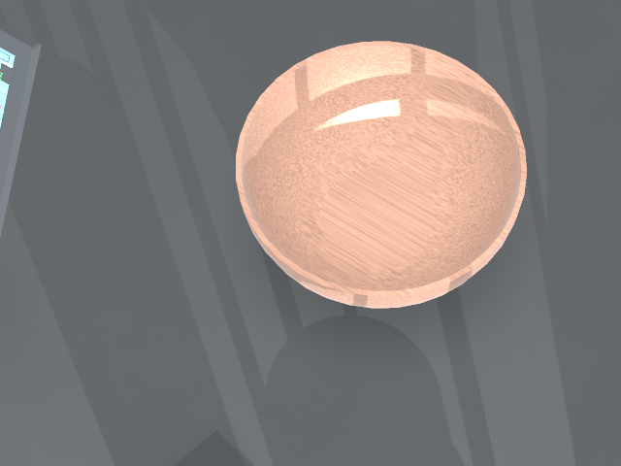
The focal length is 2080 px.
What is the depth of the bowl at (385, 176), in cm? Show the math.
True span: about 15.9 cm
Opposite edges: (283, 74), (479, 270)
Apparent span = sqrt((479 - 283)^2 + (270 - 74)^2) = 277 px
Distance from the camera = focal length * true span / apparent span = 2080 * 15.9 / 277 = 119.4 cm
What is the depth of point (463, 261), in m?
1.16
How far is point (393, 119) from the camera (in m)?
1.20
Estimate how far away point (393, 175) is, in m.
1.20
